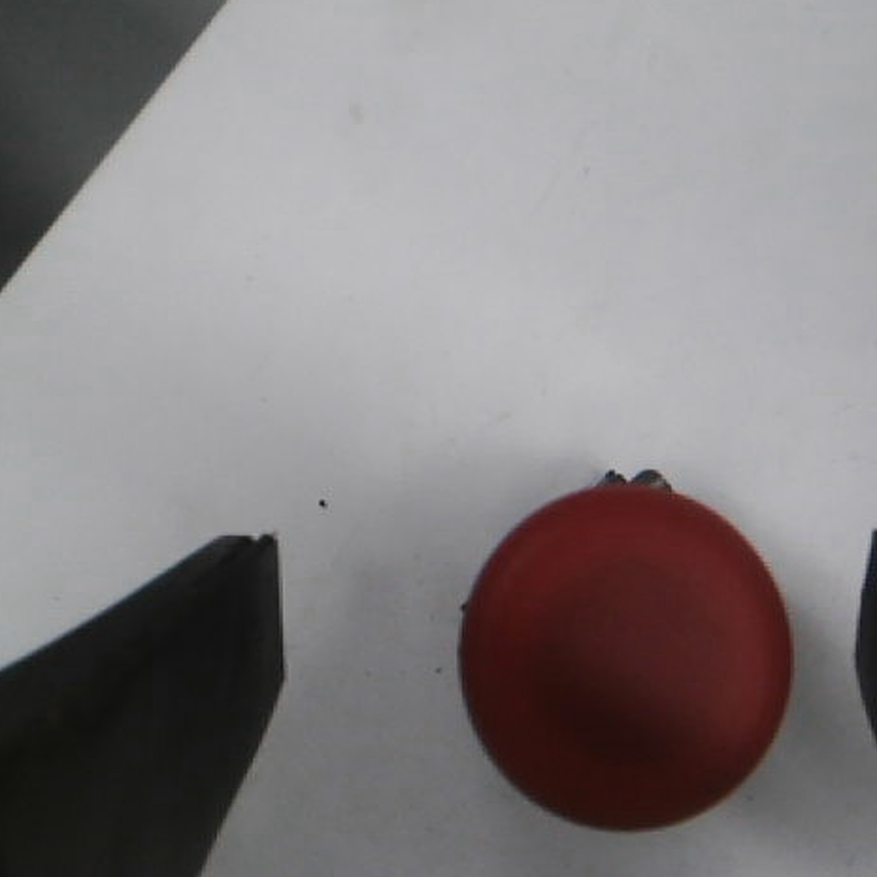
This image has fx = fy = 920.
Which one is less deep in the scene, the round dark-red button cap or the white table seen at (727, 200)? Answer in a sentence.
The nearer to the camera, of the round dark-red button cap and the white table, is the round dark-red button cap.
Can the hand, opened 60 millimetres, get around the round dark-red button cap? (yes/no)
yes
